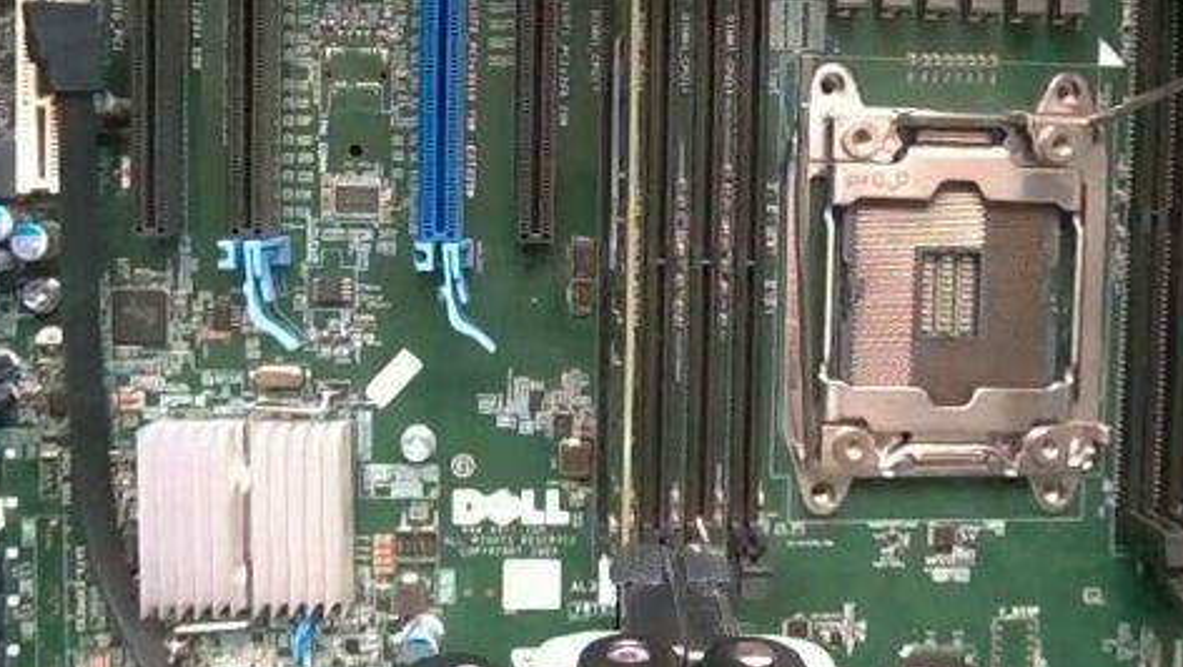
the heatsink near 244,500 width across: 0.045 meters
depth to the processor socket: 0.227 meters
